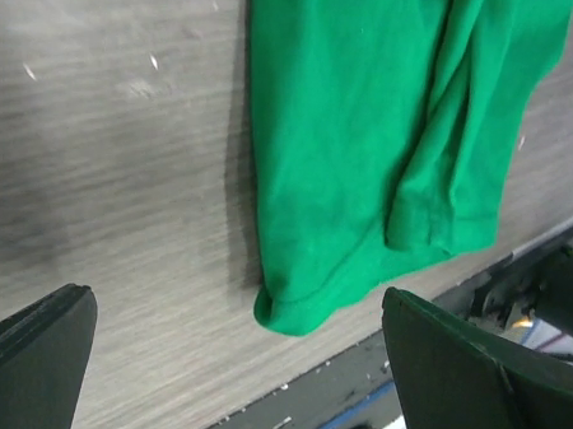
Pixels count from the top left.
Operator: Can you tell how far the surface at (278,139) is from the camera? Reply in plain English.
Robot: As far as I can tell, the surface at (278,139) is 170 mm from the camera.
Operator: Estimate the distance between the camera and the surface at (26,405). Reply in plain English.
Robot: In this image, the depth of the surface at (26,405) is roughly 97 mm.
Operator: Tell me which of the surface at (203,309) and the surface at (564,402) sits nearer to the lens. Reply in plain English.
Robot: Measured from the camera, the closer of the surface at (203,309) and the surface at (564,402) is the surface at (564,402).
Operator: Tell me whether the surface at (511,213) is closer to the camera than the surface at (64,164). (Y/N)
Robot: N
Operator: Let me check the distance from the surface at (9,65) to the surface at (511,213). Reply in plain English.
Robot: The real-world distance between the surface at (9,65) and the surface at (511,213) is approximately 326 mm.
Operator: Compute the depth of the surface at (9,65) in camera coordinates. Reply in plain English.
Robot: The depth of the surface at (9,65) is 118 mm.
Operator: Measure how far the surface at (203,309) and the surface at (564,402) are from each other. Reply in plain English.
Robot: From the surface at (203,309) to the surface at (564,402) it is 149 mm.
